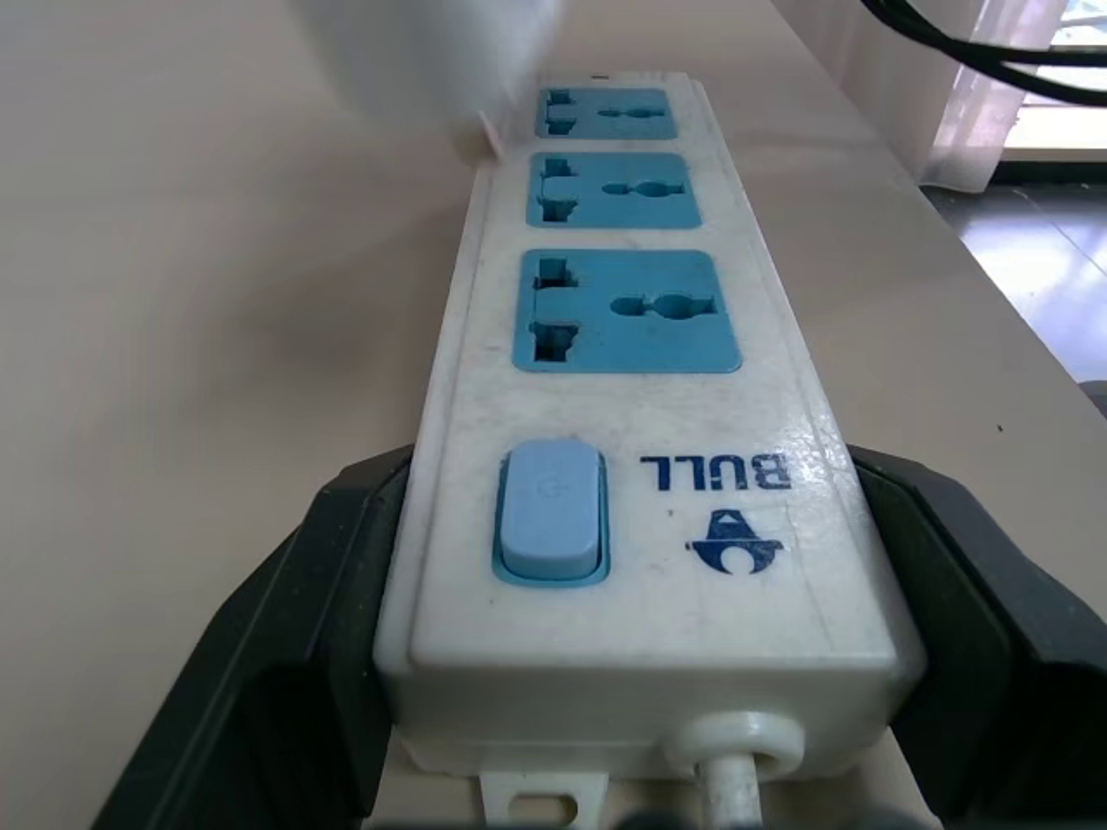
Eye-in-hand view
<question>Lit by the same flash from equal distance, which of the blue switch or the power strip would block less of the light?</question>
<answer>the blue switch</answer>
<question>If a slot were just wide enough for the blue switch to pass through, could the power strip pass through it too?</question>
<answer>no</answer>
